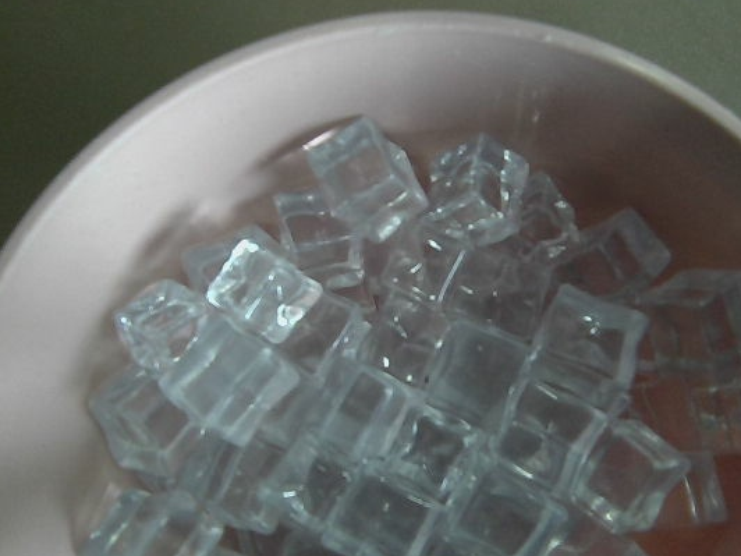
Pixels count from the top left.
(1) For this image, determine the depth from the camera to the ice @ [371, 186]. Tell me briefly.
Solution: The ice @ [371, 186] appears at a camera distance of 16.7 centimeters.
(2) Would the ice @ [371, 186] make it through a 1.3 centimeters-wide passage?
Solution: No.
